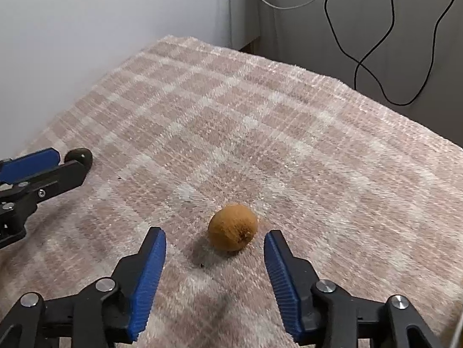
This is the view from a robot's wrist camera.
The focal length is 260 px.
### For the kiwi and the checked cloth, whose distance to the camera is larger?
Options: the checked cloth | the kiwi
the checked cloth

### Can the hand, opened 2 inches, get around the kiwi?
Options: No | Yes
Yes

